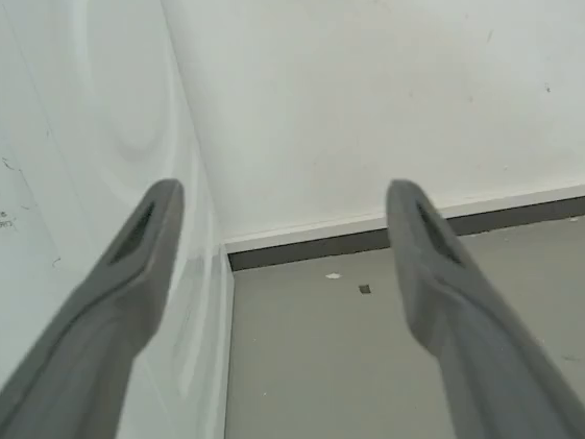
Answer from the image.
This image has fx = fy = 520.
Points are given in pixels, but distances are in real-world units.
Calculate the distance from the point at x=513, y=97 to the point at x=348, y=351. 47.5 centimeters.
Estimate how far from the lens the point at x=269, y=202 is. 89.3 centimeters.
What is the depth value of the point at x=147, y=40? 58.6 centimeters.
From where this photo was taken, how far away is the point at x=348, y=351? 77.1 centimeters.
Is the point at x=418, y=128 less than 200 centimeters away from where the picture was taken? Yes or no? Yes.
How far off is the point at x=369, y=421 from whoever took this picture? 67.5 centimeters.
